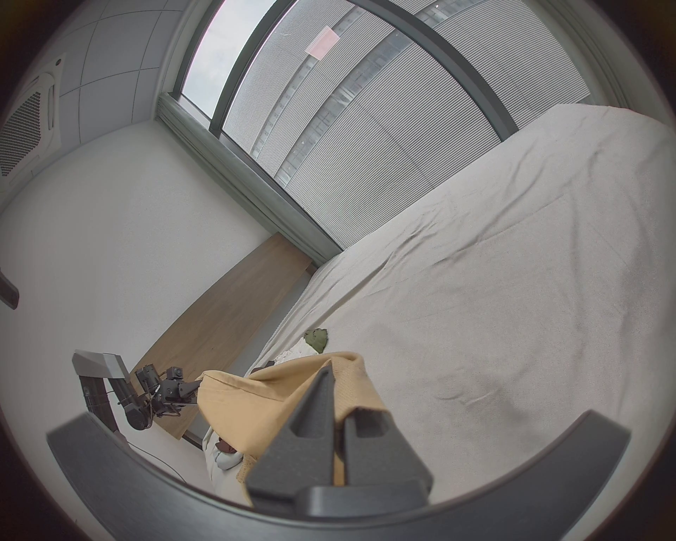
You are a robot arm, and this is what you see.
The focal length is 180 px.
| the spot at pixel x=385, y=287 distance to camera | 21in |
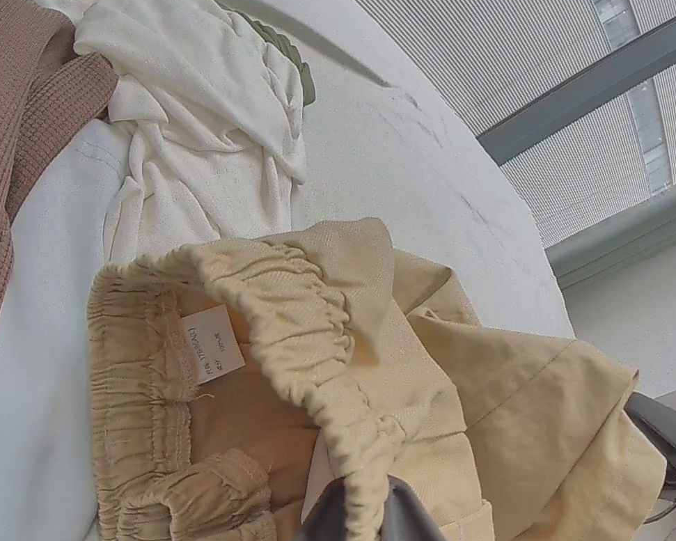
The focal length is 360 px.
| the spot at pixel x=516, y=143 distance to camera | 53in |
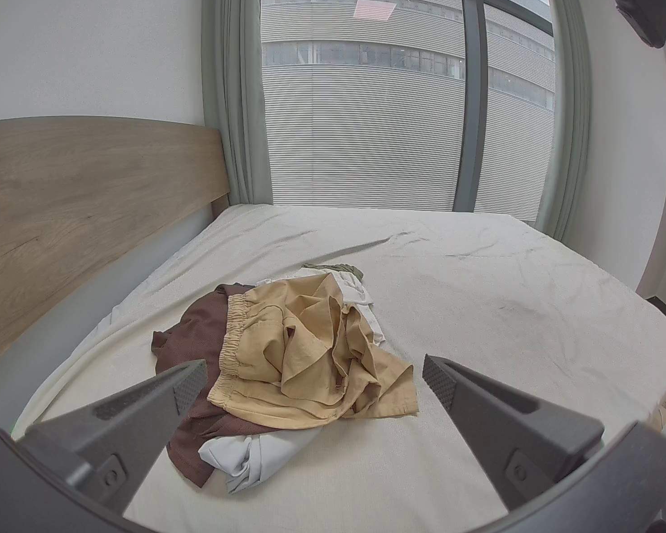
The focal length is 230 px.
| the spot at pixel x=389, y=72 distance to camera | 46in |
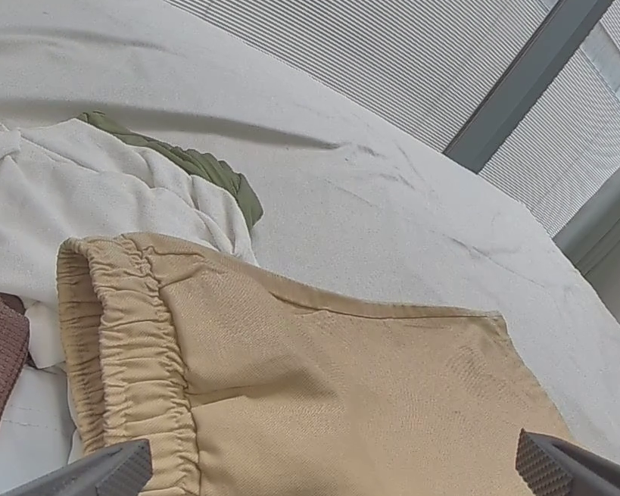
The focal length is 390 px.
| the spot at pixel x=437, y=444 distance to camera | 8in |
